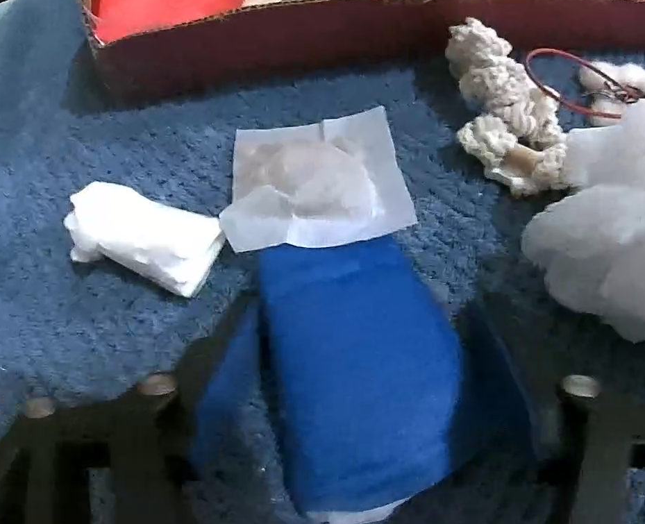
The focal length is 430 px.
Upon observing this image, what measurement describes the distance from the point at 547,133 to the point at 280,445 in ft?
0.446

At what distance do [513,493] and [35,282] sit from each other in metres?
0.159

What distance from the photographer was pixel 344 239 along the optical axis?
0.123 metres

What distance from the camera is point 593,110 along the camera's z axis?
149 mm

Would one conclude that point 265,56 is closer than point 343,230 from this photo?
No

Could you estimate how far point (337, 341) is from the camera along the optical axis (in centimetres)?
10.1

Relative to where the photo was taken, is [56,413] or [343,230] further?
[343,230]

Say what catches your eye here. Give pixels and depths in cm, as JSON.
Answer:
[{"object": "folded blue cloth", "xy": [364, 373], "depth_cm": 9.6}]

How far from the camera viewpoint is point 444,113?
0.158 metres

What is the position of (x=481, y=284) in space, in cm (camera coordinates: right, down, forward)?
(4.6, 0.8, 12.1)

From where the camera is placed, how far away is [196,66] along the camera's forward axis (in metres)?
0.158

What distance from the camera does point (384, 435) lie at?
0.088 meters

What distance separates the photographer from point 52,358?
11.3 cm

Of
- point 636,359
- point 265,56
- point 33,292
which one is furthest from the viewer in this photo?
point 265,56

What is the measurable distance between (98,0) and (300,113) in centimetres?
9.7

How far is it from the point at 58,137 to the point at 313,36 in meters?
0.125

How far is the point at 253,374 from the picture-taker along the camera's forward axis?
0.107 metres

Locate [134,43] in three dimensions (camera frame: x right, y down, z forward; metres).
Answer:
(-0.075, -0.080, 0.138)
